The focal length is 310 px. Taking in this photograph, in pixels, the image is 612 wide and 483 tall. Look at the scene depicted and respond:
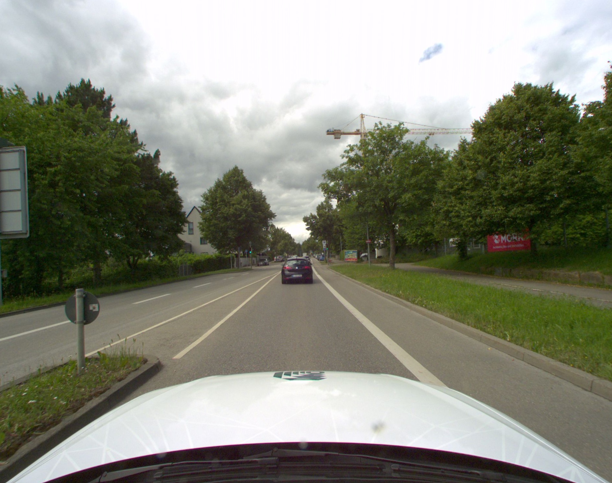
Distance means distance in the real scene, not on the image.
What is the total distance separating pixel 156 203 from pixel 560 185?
80.1ft

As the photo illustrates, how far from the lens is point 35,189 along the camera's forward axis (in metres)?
15.2

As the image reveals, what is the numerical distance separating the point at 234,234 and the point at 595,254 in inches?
1194

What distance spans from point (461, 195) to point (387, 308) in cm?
1330

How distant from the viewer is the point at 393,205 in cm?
2726

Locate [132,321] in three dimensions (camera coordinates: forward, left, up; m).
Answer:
(7.51, 4.32, -1.96)

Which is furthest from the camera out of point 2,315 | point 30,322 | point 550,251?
point 550,251

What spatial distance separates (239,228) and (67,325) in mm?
29634

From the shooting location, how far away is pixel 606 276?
1325cm

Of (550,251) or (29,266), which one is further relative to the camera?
(550,251)

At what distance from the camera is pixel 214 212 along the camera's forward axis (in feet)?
122

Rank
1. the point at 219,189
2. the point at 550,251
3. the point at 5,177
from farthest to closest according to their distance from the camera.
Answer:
the point at 219,189, the point at 550,251, the point at 5,177

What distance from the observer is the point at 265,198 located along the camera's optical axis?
4065 cm

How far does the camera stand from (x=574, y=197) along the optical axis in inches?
682

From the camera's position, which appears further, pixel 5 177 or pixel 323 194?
pixel 323 194

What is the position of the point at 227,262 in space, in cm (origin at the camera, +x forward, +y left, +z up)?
(4955, 1277, -343)

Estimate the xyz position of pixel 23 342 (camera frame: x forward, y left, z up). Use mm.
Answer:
(5875, 5578, -1961)

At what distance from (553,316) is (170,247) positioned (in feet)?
93.6

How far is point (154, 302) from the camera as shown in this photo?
1118 centimetres

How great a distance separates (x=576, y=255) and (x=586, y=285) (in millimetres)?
3469

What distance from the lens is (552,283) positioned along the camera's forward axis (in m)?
15.3

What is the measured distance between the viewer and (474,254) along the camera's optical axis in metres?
27.5

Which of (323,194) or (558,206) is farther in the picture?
(323,194)
